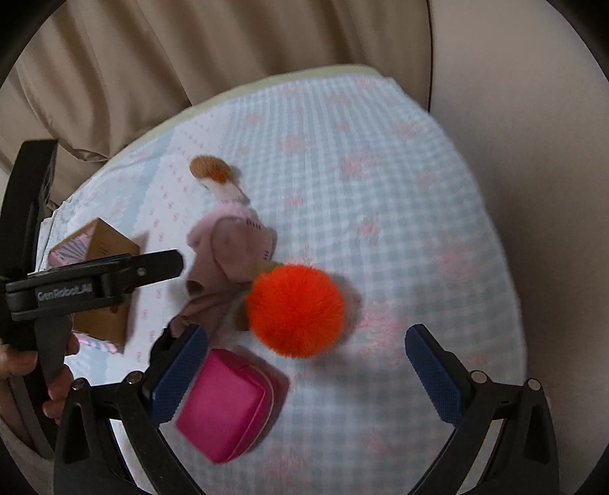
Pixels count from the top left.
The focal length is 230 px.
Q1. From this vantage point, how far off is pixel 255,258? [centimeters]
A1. 22.9 centimeters

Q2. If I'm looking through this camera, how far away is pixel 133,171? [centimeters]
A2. 46.0 centimeters

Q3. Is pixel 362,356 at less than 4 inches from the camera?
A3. No

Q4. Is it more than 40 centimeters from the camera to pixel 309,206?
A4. No

